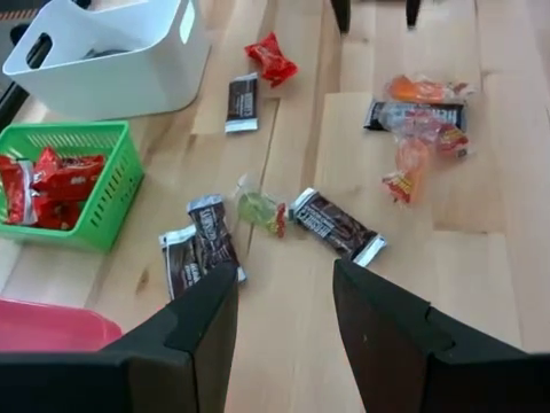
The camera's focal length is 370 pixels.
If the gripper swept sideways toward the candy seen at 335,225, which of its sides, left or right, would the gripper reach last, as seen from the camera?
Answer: right
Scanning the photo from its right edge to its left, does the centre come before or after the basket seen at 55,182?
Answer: before
